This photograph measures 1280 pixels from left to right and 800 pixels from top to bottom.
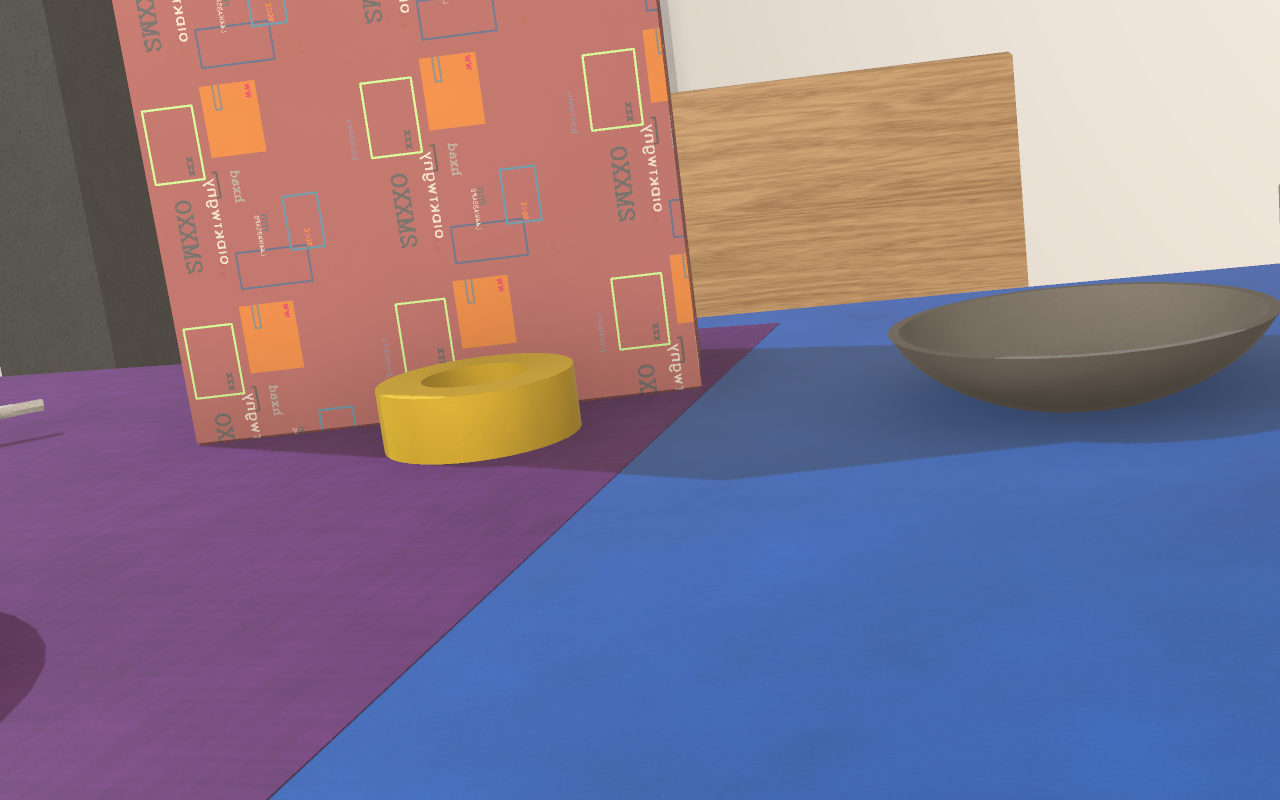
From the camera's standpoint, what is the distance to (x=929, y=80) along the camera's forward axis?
1960 mm

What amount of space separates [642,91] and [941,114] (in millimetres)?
1578

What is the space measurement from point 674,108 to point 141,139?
62.82 inches

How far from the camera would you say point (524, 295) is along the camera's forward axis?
0.478m

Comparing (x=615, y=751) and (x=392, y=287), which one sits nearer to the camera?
(x=615, y=751)

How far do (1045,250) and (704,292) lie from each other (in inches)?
91.17

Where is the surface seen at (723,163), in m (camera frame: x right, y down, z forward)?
(0.111, -0.316, 2.030)

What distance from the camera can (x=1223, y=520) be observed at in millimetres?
303

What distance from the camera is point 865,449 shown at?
388 millimetres

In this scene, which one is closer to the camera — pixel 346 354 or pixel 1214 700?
pixel 1214 700

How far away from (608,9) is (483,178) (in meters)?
0.064

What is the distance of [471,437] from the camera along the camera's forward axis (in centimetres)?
42.4

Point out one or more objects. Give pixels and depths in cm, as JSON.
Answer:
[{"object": "bowl", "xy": [1085, 332], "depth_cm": 45.3}]

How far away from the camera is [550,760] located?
9.22 inches

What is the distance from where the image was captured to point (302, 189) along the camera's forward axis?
1.553 feet

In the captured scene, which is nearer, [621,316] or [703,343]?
[621,316]

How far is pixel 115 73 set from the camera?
3362 mm

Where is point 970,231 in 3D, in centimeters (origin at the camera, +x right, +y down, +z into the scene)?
(43.4, -22.1, 199.5)
